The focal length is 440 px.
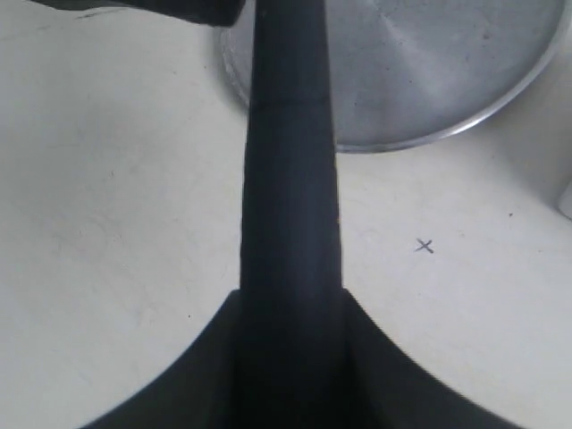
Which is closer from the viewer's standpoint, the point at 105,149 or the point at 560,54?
the point at 560,54

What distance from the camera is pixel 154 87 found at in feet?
1.046

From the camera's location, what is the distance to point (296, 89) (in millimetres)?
96

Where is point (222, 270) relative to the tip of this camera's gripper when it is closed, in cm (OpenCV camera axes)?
(-3.7, 0.9, 13.7)

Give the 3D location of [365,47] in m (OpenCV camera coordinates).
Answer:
(0.049, -0.091, 0.268)

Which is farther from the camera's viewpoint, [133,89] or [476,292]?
[133,89]

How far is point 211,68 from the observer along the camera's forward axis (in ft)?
1.008

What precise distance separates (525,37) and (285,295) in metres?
0.213

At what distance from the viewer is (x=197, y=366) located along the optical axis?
79 millimetres

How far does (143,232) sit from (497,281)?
0.673 ft

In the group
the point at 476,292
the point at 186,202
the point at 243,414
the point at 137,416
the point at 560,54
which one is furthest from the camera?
the point at 186,202

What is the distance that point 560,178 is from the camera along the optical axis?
21.3 centimetres

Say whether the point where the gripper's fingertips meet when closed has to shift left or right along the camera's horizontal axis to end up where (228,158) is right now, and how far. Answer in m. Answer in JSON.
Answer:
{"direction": "left", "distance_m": 0.037}

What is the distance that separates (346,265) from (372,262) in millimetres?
14

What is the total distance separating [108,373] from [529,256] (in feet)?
0.777

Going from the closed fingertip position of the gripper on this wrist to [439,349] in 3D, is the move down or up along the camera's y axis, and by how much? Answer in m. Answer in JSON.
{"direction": "down", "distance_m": 0.038}

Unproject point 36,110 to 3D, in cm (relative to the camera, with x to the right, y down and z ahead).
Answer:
(-19.6, -6.9, 35.2)

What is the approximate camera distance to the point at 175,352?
0.826ft

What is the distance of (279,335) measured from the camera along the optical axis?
85 millimetres

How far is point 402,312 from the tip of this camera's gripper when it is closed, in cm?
11.6

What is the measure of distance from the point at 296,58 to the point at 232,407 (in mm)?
72

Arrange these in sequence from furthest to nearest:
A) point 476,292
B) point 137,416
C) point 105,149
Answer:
1. point 105,149
2. point 476,292
3. point 137,416

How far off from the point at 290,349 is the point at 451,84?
0.199m

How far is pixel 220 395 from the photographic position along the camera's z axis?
70 mm

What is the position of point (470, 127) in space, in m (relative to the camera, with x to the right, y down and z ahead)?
(0.098, -0.037, 0.233)

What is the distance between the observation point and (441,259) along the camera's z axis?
219 millimetres

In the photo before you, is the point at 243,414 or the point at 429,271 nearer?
the point at 243,414
